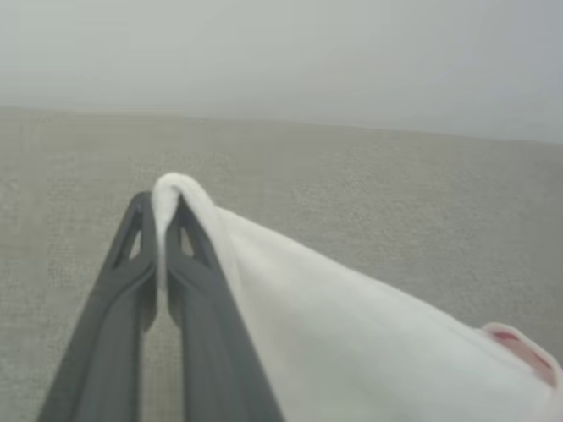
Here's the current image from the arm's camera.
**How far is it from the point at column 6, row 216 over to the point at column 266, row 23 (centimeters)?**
37.4

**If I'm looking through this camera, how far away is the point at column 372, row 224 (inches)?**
12.5

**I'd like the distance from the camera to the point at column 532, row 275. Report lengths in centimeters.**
31.4

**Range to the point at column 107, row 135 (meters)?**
0.342

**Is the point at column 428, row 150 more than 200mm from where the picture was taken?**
Yes

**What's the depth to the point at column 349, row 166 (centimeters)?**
37.6

